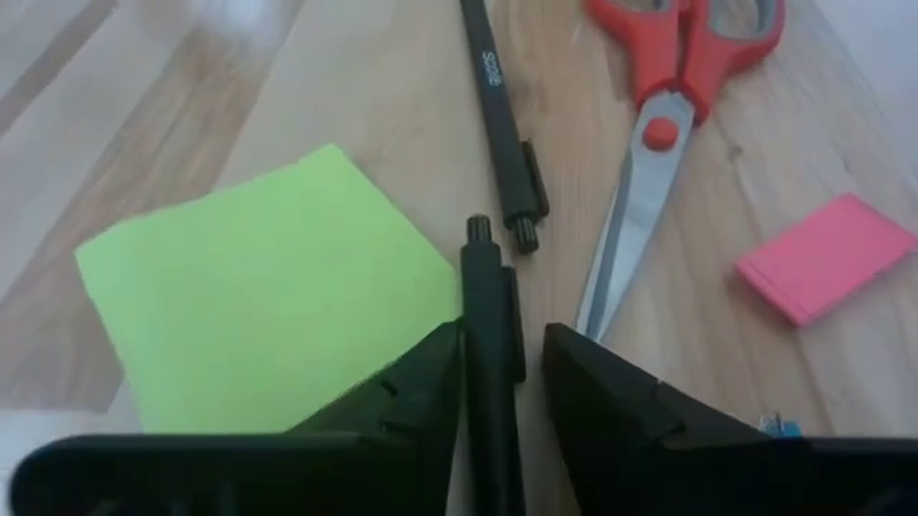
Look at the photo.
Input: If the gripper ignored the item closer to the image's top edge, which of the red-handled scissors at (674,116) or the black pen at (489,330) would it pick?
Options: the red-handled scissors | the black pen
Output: the black pen
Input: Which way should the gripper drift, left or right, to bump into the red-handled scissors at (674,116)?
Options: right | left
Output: right
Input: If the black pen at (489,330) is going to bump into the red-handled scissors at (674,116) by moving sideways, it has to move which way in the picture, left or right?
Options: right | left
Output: right
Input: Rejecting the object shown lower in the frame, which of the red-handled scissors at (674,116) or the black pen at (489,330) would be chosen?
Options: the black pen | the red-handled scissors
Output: the red-handled scissors
